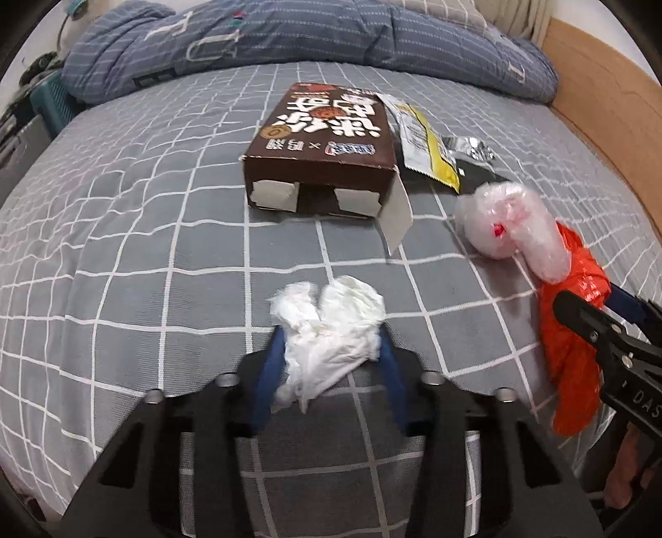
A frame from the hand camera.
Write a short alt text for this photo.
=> A gripper reaches for a crumpled white tissue on a bed scattered with packaging.
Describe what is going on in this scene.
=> A gripper with two black jaws is reaching towards a crumpled white tissue on a bed with a grey and white grid-patterned sheet. An open box, some wrappers and crumpled plastic bags lie nearby, and a striped blue-grey roll of bedding is at the far end. Part of another gripper and some fingers can be seen on the right.
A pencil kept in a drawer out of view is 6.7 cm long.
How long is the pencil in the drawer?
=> The pencil in the drawer is 6.7 cm long.
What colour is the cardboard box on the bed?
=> Dark brown
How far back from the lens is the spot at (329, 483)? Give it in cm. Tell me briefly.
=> Around 8cm.
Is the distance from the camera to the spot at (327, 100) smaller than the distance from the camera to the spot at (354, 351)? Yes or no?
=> no
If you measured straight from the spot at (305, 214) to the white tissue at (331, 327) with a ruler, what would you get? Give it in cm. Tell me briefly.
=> 9cm or so.
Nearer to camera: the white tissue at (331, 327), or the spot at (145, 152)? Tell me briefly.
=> The white tissue at (331, 327) sits closer.
